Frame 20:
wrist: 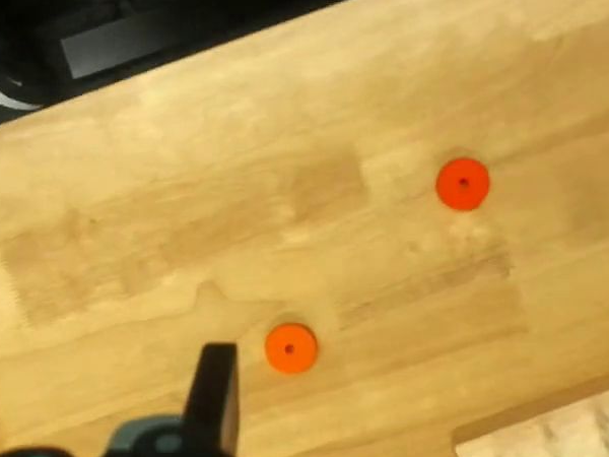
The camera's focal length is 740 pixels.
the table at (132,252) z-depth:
545 mm
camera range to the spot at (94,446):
556 mm
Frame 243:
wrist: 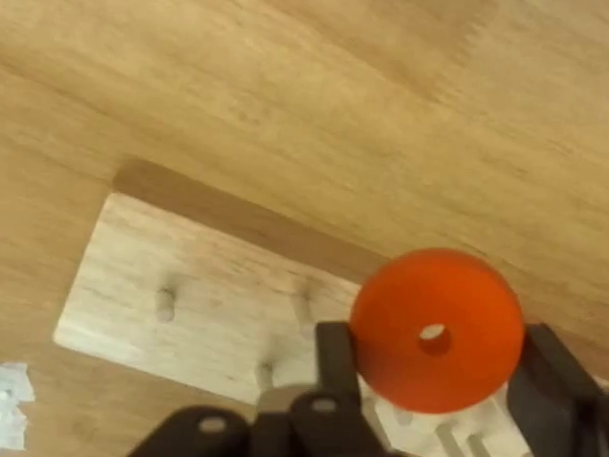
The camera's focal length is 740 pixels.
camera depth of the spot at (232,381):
258 mm
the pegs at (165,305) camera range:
239 mm
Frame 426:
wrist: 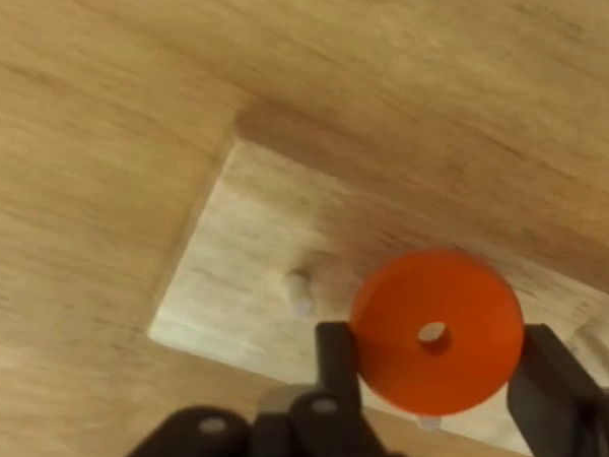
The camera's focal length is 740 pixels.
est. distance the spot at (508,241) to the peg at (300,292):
56 mm
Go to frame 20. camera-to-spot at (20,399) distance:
553 mm
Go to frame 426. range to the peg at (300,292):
185 mm
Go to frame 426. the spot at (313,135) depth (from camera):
173 mm
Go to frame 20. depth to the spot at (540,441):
556 mm
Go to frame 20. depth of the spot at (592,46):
534 mm
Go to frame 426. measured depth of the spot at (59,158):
164 mm
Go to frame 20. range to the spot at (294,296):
548 mm
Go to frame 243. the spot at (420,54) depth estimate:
230 mm
